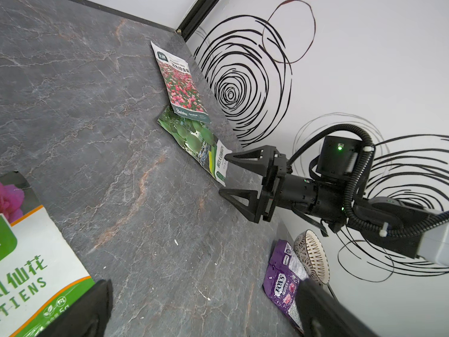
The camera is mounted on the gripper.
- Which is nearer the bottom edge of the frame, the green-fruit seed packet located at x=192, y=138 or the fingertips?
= the fingertips
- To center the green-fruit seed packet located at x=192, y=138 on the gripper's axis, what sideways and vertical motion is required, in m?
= left: 0.021, down: 0.038
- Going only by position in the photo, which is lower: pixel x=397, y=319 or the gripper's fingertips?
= pixel x=397, y=319
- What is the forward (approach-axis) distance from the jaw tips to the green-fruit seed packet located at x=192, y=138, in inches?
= 12.7
